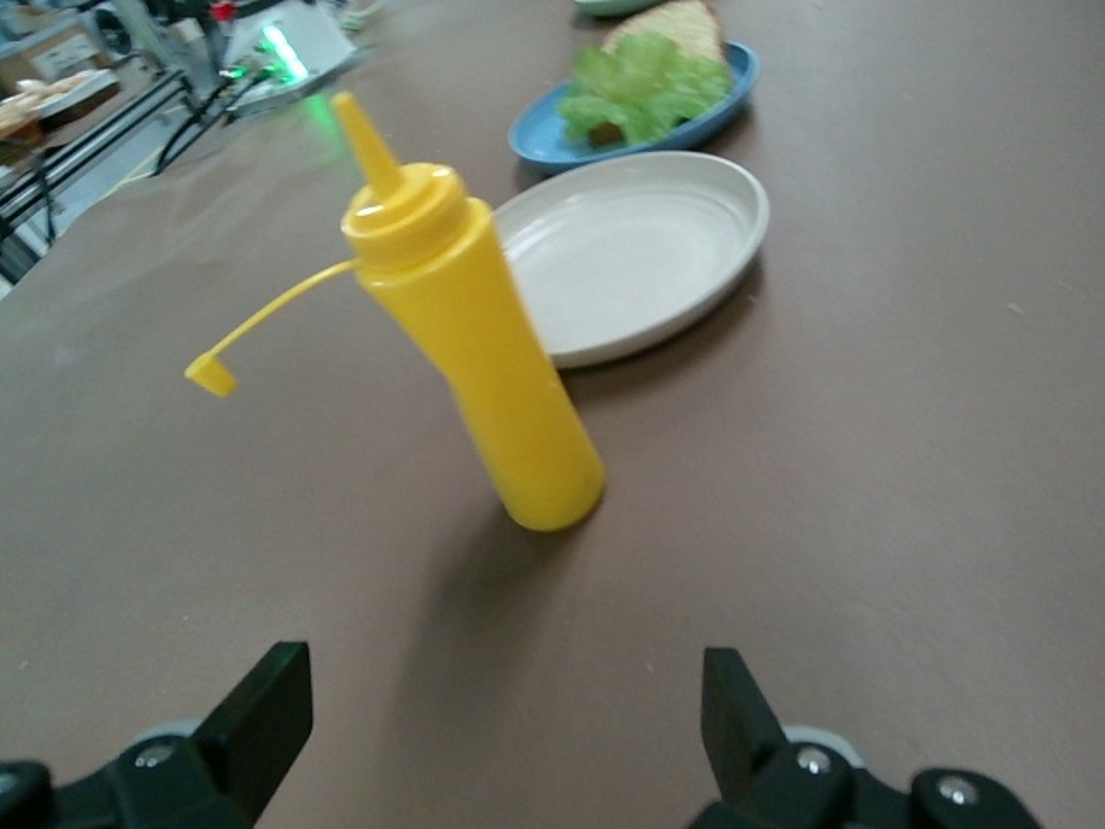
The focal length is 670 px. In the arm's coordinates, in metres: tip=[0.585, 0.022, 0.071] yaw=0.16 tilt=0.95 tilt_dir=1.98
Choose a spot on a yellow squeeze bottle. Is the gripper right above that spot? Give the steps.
Yellow squeeze bottle: at (423, 240)
Going straight down, the gripper lands at: (598, 758)
Offset right in the picture ~ -0.007 m
Offset up in the picture ~ 0.102 m
Picture right, in the arm's axes = (cos(yaw), sin(yaw)) = (cos(0.16), sin(0.16)) = (0.987, 0.159)
Picture up, in the arm's axes = (-sin(yaw), cos(yaw)) = (-0.159, 0.987)
Move = offset right * picture right + offset up * picture up = -0.007 * (0.987, 0.159) + 0.102 * (-0.159, 0.987) = (-0.023, 0.100) m
New position = tip + move = (0.585, 0.022) + (-0.023, 0.100) = (0.562, 0.122) m
Length of the move = sqrt((-0.023)**2 + 0.100**2) = 0.103 m
Lined up (within 0.02 m)? 0.103 >= 0.02, so no
